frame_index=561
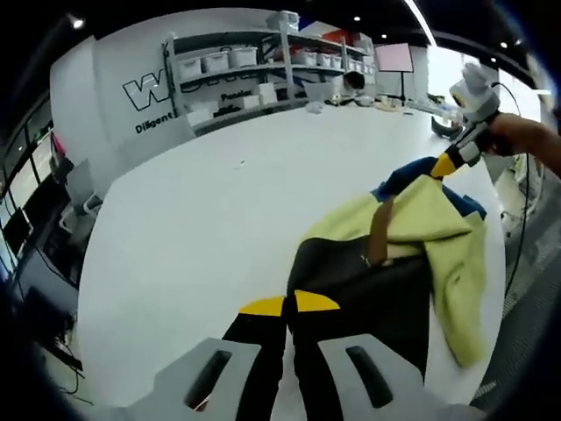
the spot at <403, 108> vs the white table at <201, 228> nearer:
white table at <201, 228>
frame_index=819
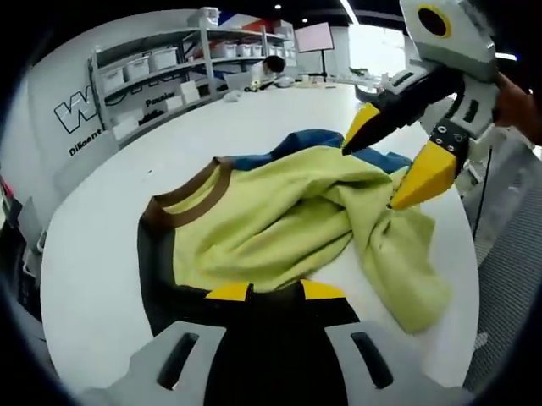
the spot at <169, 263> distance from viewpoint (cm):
15.1
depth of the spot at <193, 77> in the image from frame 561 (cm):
141.5
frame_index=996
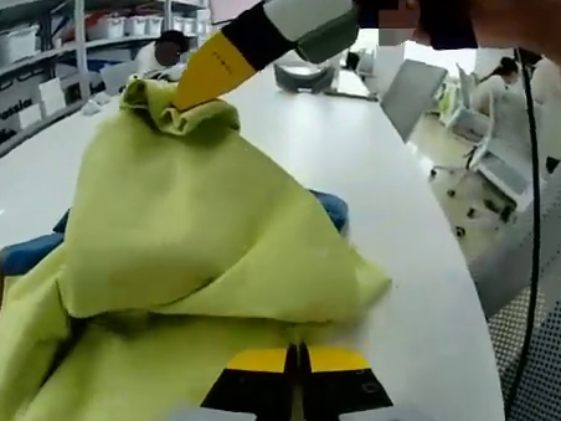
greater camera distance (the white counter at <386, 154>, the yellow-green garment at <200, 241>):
white counter
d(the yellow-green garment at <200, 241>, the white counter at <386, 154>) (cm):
29.5
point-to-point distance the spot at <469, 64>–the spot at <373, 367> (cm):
511.3
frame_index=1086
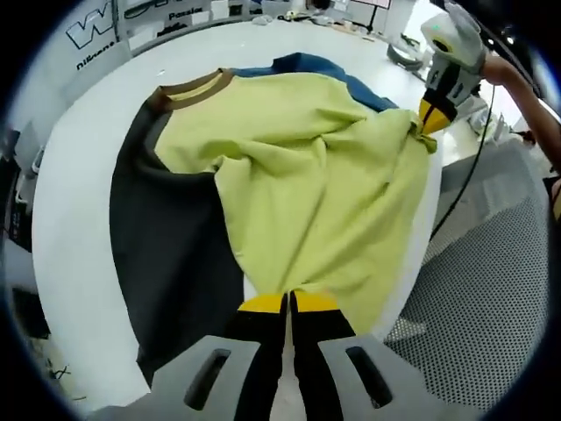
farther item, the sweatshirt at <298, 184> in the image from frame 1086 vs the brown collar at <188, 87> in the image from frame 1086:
brown collar
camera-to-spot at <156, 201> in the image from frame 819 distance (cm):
17.8
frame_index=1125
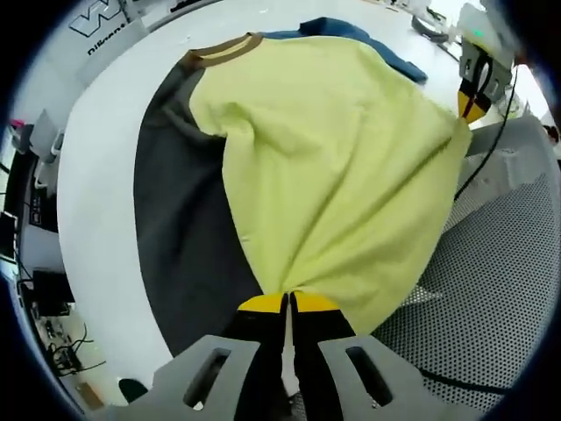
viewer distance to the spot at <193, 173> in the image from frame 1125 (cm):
15.1
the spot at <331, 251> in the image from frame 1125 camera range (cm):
13.2
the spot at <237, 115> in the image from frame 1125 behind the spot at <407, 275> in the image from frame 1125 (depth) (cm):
3.9
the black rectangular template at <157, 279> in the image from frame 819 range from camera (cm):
12.5
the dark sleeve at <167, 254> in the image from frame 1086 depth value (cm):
12.4
